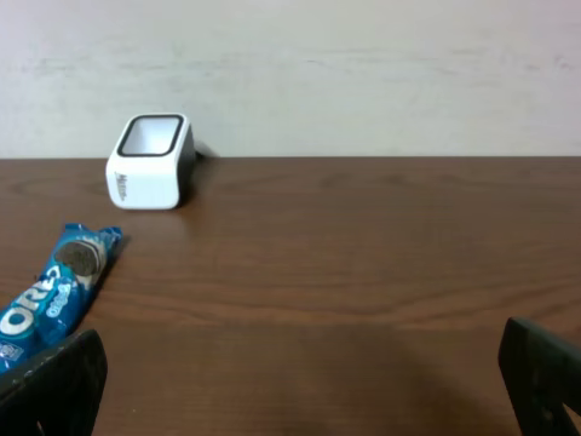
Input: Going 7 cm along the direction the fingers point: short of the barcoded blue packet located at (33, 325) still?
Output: Yes
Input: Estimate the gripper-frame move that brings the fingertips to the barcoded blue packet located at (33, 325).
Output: Left by 196 mm, down by 124 mm and forward by 158 mm
